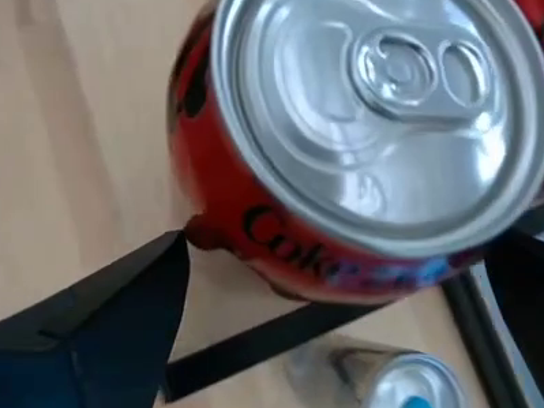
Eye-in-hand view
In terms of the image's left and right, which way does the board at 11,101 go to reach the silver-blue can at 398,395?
Right.
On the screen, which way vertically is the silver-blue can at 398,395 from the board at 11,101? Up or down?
Down.
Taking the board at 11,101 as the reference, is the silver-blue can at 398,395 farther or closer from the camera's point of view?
Closer.
